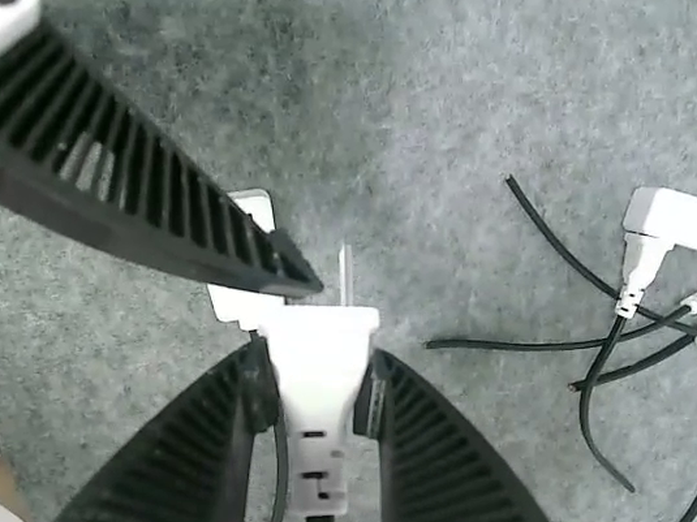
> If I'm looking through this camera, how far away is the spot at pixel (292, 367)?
123 mm
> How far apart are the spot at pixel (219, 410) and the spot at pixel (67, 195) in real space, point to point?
48 mm
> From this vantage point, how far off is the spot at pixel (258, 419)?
117 mm
